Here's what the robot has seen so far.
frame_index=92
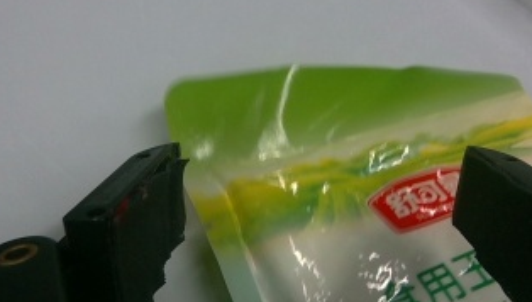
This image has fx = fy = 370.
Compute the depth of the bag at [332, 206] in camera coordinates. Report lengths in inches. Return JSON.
{"result_in": 4.1}
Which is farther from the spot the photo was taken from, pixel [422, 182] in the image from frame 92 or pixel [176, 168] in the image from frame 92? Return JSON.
{"result": "pixel [422, 182] in the image from frame 92"}
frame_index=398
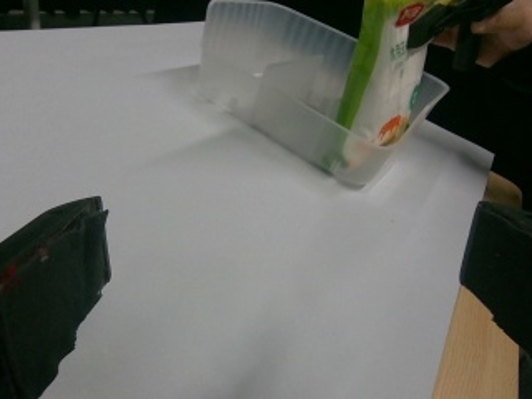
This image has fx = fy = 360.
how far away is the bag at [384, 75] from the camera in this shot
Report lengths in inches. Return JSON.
{"result_in": 11.8}
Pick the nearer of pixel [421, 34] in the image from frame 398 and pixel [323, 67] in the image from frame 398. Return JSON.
{"result": "pixel [421, 34] in the image from frame 398"}
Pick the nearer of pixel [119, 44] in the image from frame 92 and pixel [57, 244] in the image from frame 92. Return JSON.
{"result": "pixel [57, 244] in the image from frame 92"}
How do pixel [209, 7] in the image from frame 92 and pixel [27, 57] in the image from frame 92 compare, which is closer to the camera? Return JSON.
{"result": "pixel [27, 57] in the image from frame 92"}
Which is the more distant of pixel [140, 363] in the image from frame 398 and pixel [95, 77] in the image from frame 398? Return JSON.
{"result": "pixel [95, 77] in the image from frame 398"}
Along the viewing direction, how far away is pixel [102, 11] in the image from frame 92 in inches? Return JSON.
{"result_in": 6.6}
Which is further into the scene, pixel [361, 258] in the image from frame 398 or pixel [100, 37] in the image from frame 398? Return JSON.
{"result": "pixel [100, 37] in the image from frame 398"}
